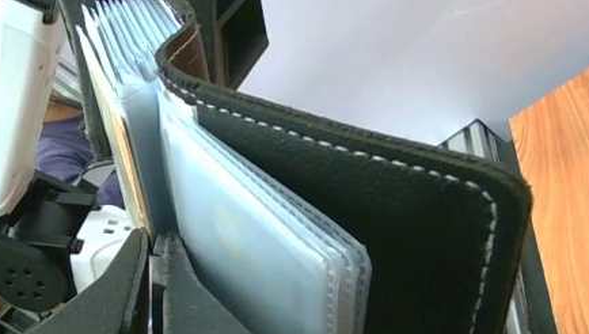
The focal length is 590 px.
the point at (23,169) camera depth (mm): 393
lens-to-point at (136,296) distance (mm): 94
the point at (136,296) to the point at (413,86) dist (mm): 630
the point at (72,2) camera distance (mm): 187
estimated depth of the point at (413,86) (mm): 694
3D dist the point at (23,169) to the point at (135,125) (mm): 309
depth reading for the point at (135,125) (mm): 128
